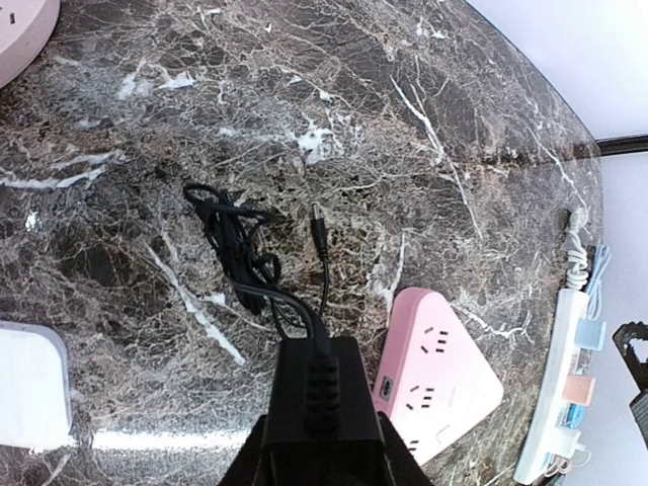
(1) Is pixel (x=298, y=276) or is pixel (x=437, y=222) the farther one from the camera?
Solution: pixel (x=437, y=222)
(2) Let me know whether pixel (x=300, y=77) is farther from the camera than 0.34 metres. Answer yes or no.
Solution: no
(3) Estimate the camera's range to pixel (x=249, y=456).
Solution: 0.068 metres
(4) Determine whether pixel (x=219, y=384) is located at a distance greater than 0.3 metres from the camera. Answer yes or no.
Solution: no
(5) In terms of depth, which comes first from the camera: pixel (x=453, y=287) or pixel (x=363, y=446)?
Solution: pixel (x=363, y=446)
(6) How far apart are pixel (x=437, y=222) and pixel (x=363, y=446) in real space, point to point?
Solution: 0.232 metres
